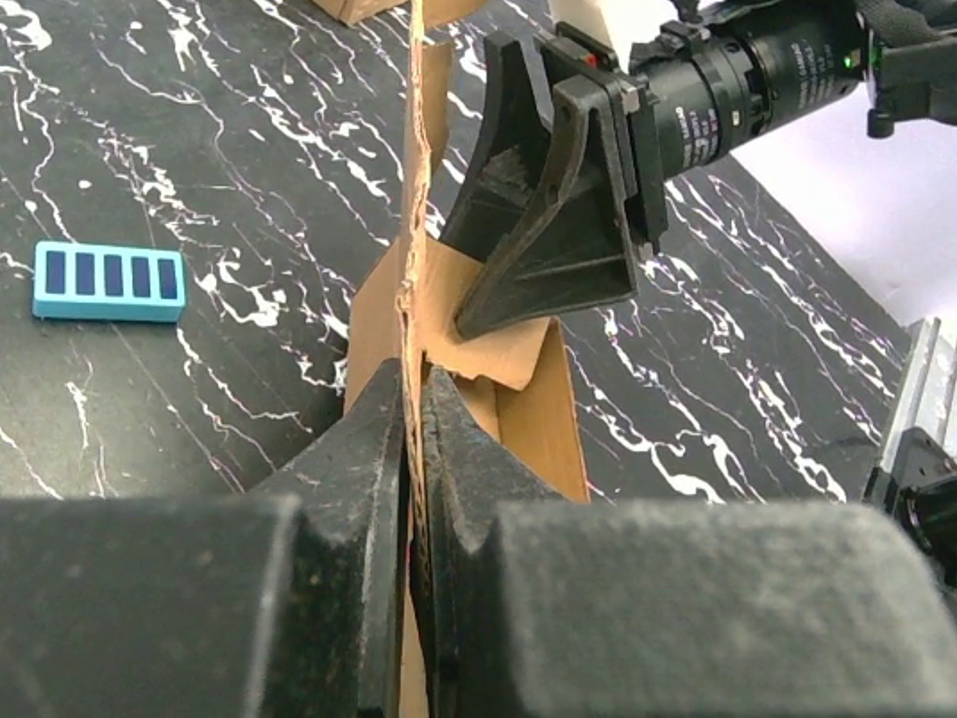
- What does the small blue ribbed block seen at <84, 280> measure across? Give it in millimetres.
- ~31 millimetres
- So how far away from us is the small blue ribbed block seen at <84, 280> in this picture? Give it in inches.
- ~11.2 inches
